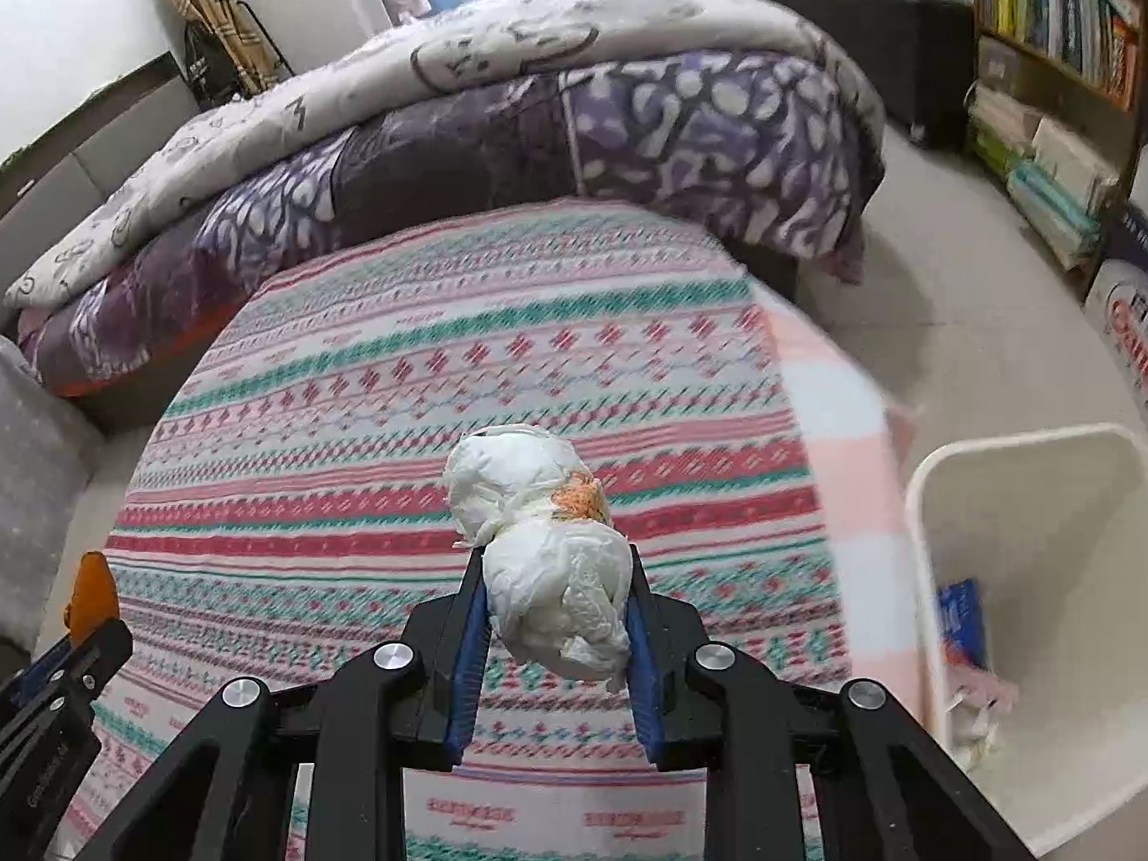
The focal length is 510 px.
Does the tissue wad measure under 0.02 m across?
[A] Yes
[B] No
B
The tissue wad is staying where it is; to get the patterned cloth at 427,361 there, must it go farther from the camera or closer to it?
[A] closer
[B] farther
A
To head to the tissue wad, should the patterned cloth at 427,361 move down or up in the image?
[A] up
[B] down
B
